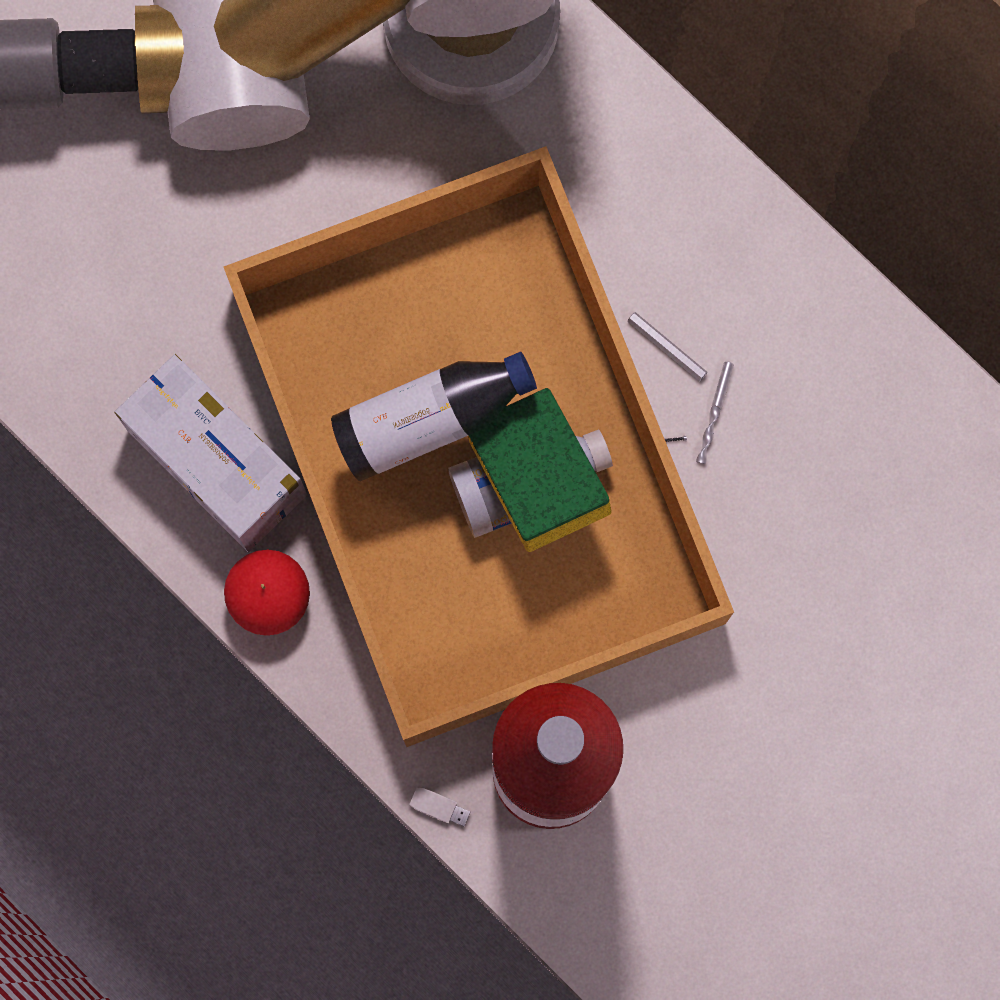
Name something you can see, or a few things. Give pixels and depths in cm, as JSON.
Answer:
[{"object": "box", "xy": [211, 452], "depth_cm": 199.3}, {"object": "bottle", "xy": [555, 754], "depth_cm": 172.3}]

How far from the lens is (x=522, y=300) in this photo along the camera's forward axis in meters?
2.088

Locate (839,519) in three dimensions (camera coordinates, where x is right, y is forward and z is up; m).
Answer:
(0.260, 2.063, -0.015)

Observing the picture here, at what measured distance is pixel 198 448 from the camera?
1993mm

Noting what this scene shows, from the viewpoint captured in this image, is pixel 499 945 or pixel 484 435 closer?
pixel 484 435

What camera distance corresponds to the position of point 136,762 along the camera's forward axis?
269.5 centimetres

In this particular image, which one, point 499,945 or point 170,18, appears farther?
point 499,945

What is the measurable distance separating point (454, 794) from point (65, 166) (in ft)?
1.894

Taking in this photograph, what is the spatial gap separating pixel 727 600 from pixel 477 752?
225mm

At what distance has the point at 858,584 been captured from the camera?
205.5 cm

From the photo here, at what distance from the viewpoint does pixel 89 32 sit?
6.672 feet

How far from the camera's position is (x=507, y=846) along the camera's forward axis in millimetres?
2022

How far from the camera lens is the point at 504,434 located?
1994mm

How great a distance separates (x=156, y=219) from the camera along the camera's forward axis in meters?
2.101

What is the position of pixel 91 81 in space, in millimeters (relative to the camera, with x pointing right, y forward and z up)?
(-308, 2030, 316)

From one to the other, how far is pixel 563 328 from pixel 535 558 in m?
0.181

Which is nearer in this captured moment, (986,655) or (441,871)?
(986,655)

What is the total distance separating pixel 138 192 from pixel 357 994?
92.7 centimetres
